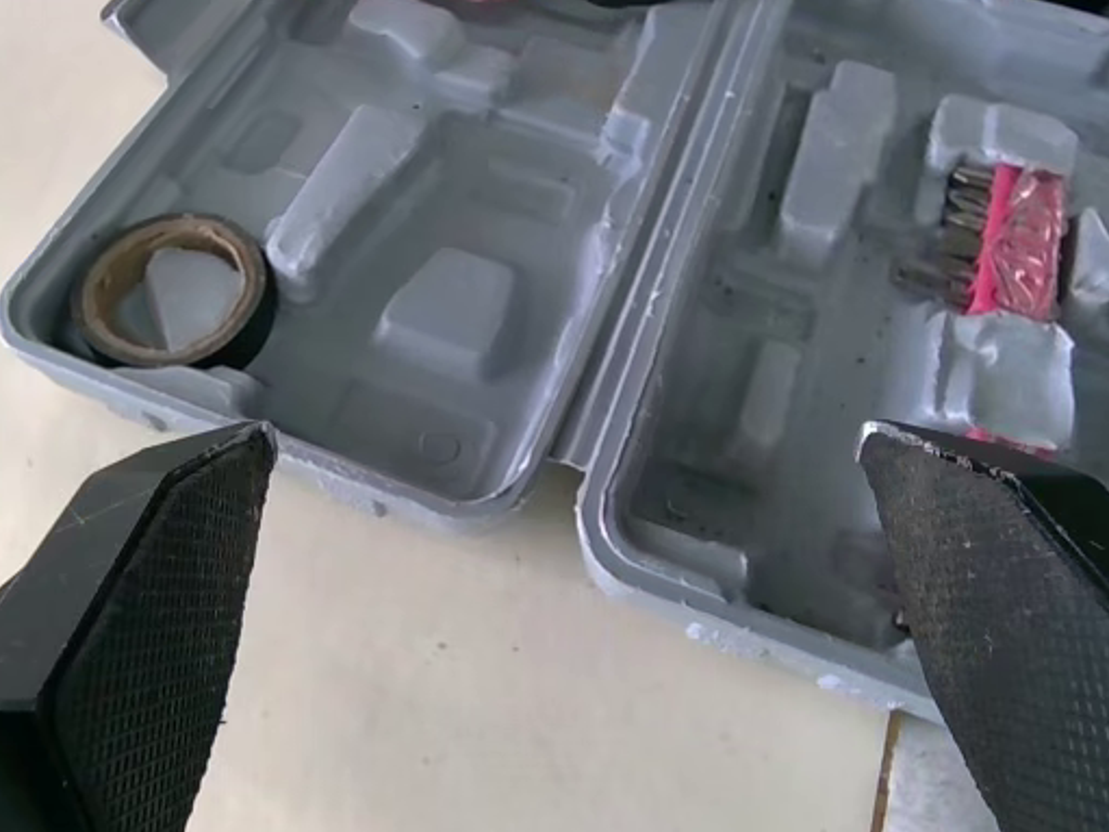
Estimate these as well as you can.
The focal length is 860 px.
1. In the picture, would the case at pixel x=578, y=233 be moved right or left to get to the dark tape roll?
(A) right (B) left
(B) left
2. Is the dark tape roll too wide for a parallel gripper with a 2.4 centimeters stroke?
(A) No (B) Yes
(B) Yes
